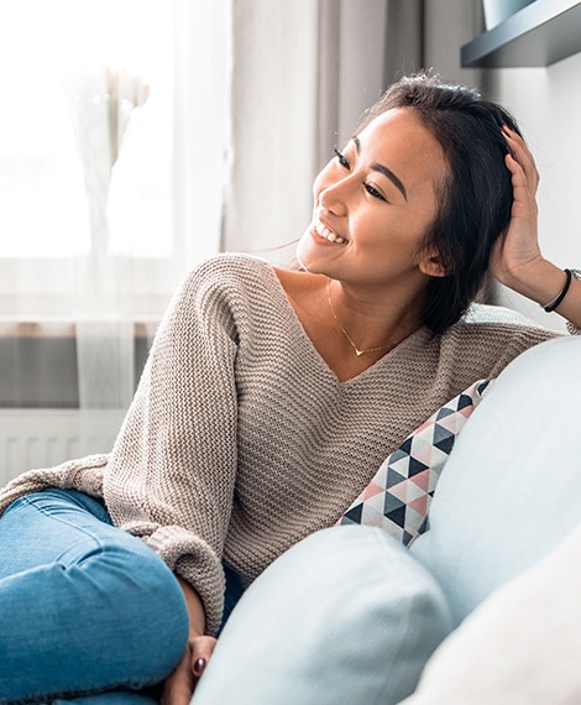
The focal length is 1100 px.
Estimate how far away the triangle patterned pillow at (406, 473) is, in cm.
145.4
